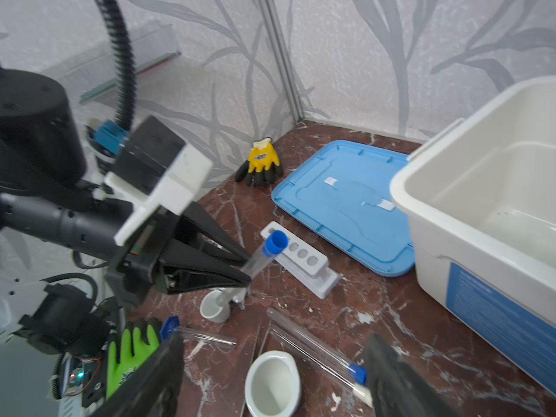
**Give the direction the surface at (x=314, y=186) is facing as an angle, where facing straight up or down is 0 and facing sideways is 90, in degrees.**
1

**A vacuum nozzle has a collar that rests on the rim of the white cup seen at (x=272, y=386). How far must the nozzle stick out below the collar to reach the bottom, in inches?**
1.1

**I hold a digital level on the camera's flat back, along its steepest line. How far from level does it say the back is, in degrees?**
51

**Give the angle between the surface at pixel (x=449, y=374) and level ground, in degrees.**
0

